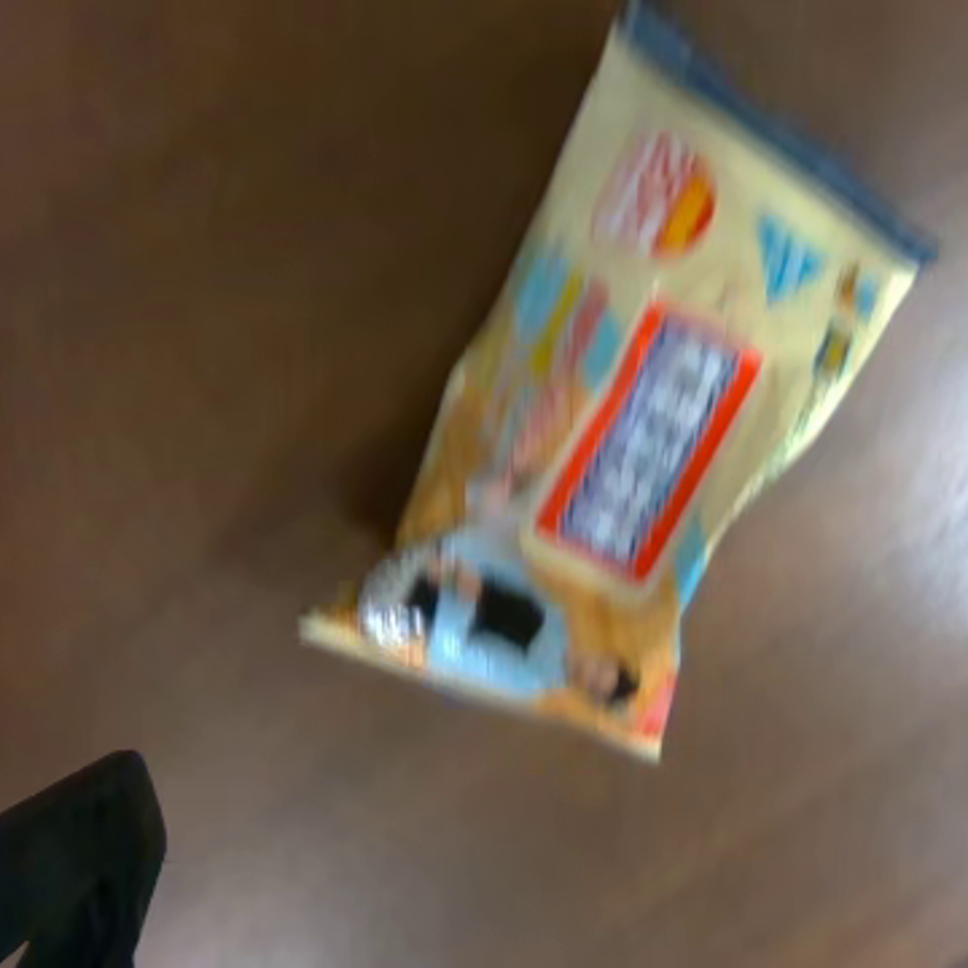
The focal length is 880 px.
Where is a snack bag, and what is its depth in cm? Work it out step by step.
Position in the image: (716, 267)
Edges: (480, 698), (779, 129)
Apparent size = √((779 - 480)² + (698 - 129)²) = 643 px
Real size ≈ 20.8 cm
Depth = focal length × real size / apparent size = 880 × 20.8 / 643 = 28.5 cm
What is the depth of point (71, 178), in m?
0.27
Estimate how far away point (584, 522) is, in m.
0.28
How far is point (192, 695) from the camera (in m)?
0.31
